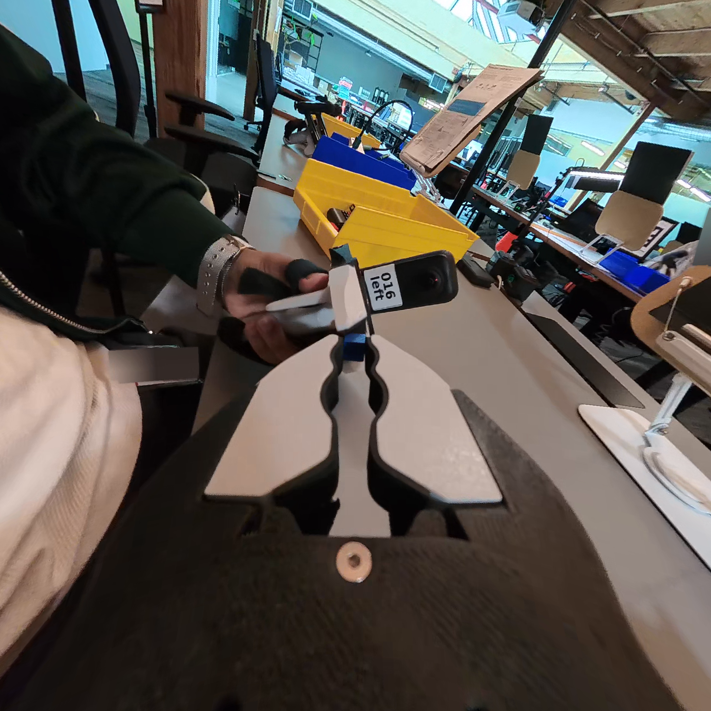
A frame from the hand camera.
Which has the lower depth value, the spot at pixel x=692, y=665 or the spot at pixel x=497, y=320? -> the spot at pixel x=692, y=665
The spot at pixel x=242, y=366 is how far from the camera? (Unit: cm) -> ~27.4 centimeters
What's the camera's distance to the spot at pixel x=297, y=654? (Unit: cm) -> ~4.1 centimeters
